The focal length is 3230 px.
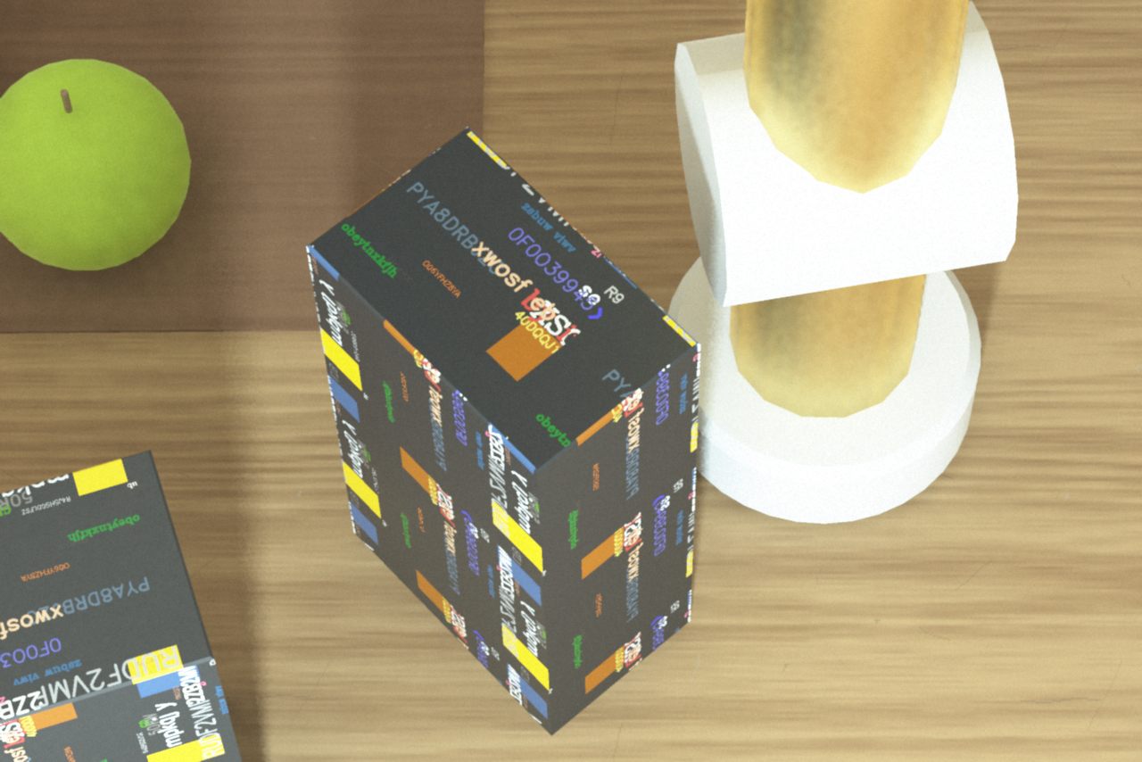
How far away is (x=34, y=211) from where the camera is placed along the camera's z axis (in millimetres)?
1047

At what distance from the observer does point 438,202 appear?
35.29 inches

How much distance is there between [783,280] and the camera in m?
0.924

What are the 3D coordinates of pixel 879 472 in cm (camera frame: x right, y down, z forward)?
(9.7, 2.9, 101.6)

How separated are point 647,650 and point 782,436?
0.080 meters

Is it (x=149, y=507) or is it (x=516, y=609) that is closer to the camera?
(x=149, y=507)

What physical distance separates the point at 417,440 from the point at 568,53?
25.5 centimetres

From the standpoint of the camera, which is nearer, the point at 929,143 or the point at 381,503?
the point at 929,143

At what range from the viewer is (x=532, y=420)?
2.828ft

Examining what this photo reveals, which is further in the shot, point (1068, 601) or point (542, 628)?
point (1068, 601)

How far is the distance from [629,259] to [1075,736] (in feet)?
0.733

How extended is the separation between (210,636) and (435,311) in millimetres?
195

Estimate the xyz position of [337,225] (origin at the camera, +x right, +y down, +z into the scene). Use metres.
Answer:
(-0.065, -0.043, 0.893)

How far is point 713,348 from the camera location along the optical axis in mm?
1036

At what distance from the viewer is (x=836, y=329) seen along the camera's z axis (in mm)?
974

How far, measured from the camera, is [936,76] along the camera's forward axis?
87.3 centimetres

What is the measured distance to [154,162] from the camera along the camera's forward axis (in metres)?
1.052

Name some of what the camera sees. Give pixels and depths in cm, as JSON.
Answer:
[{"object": "box", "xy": [511, 426], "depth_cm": 86.1}]
